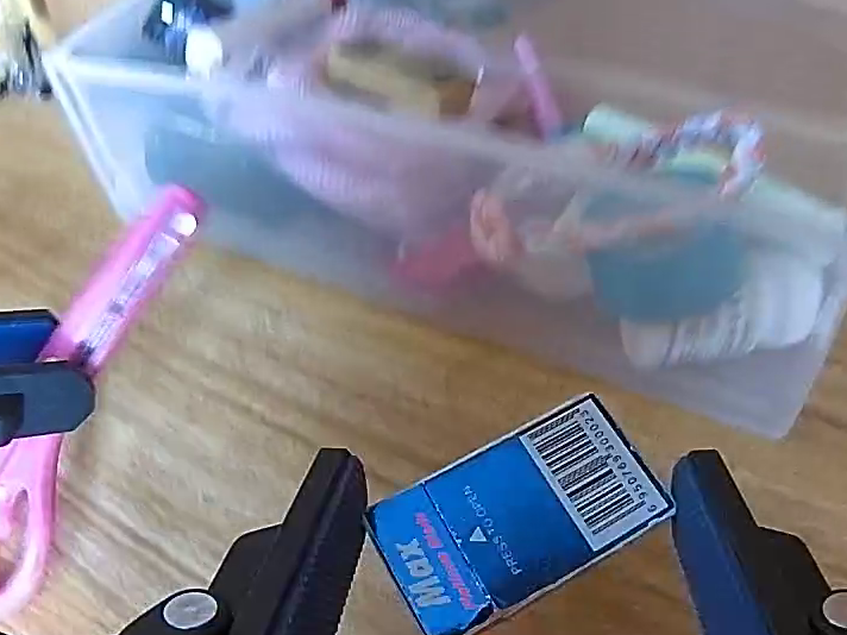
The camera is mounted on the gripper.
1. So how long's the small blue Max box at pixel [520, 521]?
47 millimeters.
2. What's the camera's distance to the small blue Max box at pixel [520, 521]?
117 millimeters.
